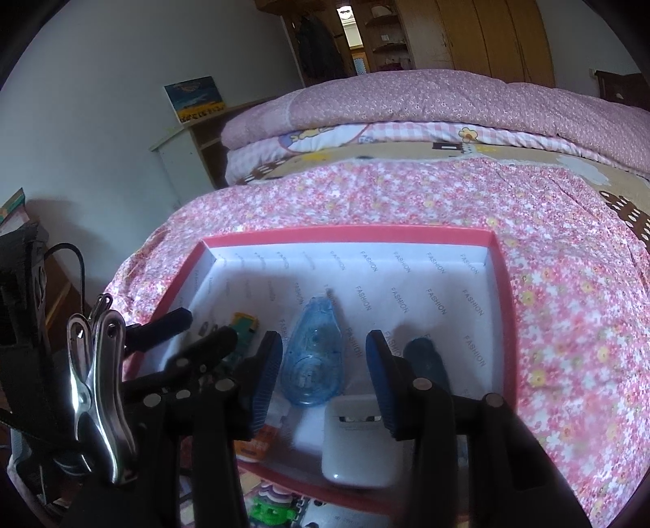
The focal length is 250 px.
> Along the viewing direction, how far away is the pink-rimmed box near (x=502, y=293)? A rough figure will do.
13 centimetres
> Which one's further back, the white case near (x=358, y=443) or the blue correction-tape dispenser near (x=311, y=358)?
the blue correction-tape dispenser
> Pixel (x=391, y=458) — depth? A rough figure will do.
9 centimetres
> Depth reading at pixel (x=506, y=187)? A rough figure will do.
27 centimetres
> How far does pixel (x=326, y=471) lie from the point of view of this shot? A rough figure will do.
10 centimetres
